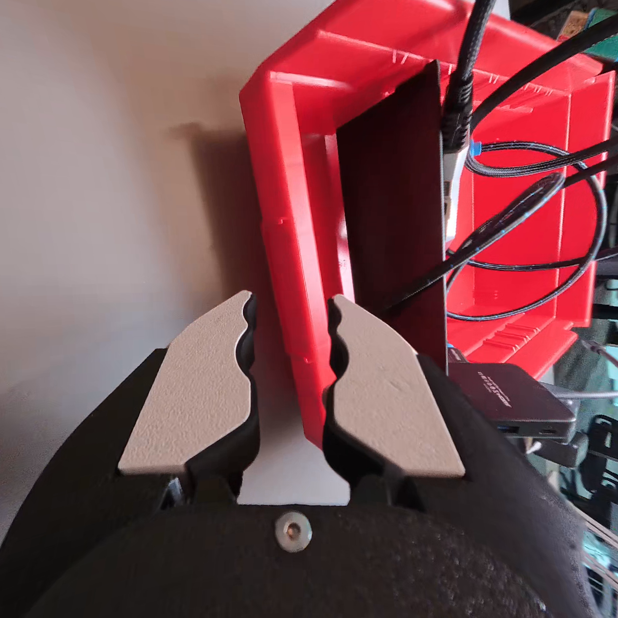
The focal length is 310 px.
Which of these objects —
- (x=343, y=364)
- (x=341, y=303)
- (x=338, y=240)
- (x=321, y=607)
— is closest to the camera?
(x=321, y=607)

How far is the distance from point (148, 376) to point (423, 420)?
2.83 inches

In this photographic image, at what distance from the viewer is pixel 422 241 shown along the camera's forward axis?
18.4cm

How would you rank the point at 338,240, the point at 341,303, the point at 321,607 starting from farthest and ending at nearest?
the point at 338,240 → the point at 341,303 → the point at 321,607

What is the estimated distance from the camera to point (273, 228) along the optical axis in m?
0.159

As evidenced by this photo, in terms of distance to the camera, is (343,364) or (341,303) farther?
(341,303)

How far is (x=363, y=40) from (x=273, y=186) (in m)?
0.067

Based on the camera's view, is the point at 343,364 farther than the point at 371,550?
Yes

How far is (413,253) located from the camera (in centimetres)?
19.0

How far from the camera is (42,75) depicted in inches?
4.99

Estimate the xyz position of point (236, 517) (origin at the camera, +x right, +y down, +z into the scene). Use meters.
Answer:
(-0.012, 0.035, 0.049)

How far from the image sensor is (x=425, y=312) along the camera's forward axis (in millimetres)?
191

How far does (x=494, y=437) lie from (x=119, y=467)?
81 millimetres

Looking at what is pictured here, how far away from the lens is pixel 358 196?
211 millimetres

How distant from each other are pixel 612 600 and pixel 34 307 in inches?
182.16

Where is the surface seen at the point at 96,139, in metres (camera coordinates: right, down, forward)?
(-0.098, -0.079, 0.140)

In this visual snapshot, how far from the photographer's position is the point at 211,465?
0.208ft

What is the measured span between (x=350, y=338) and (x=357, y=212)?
0.139 meters

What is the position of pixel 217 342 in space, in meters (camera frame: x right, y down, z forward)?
(-0.029, 0.011, 0.095)

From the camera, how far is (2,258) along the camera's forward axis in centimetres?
12.4

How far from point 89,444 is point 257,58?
8.46 inches

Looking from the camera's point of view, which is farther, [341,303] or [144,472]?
[341,303]

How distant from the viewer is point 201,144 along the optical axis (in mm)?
169
